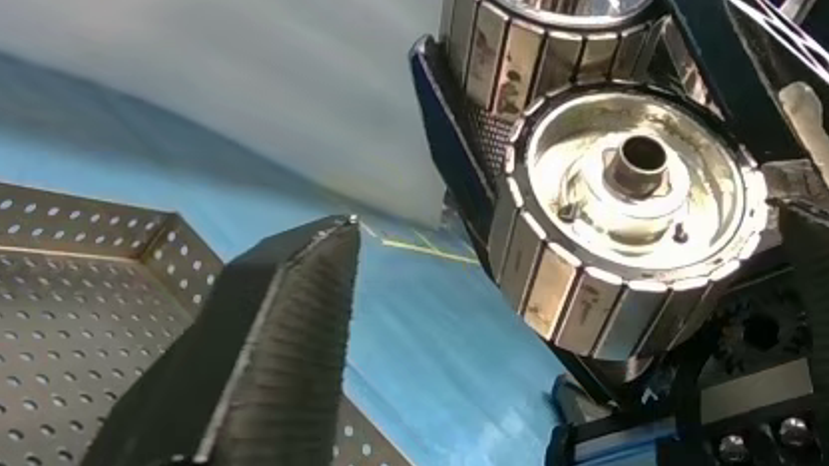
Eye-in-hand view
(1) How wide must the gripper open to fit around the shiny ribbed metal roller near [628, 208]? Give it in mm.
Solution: Roughly 33 mm
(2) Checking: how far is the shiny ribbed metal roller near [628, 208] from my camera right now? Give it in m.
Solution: Roughly 0.103 m
